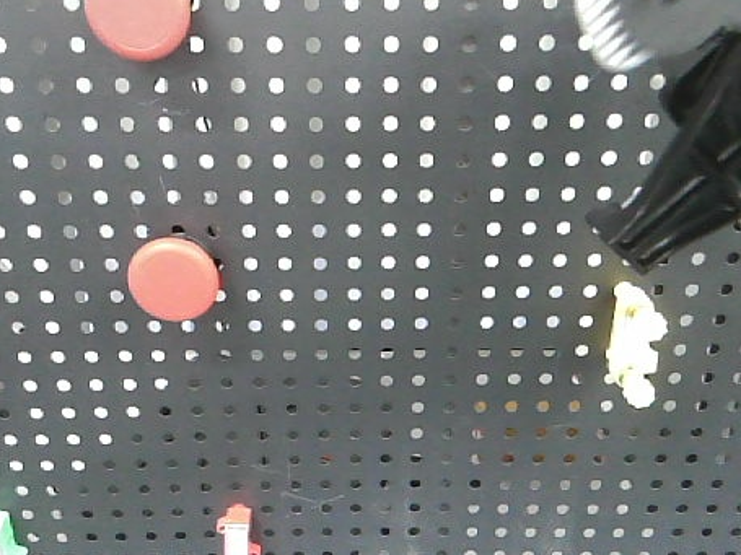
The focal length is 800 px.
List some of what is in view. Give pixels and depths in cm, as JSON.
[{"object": "black perforated pegboard panel", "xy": [302, 363], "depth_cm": 39.2}, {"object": "yellow toggle handle", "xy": [640, 323], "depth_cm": 34.4}]
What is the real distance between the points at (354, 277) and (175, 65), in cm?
11.8
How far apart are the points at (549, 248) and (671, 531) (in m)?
0.184
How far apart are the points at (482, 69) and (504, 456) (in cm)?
19.2
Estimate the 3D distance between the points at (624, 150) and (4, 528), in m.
0.359
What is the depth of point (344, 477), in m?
0.422
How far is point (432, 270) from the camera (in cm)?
37.1
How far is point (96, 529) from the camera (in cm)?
43.5
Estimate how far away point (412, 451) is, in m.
0.415
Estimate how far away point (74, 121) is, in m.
0.339
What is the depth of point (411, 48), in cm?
32.7
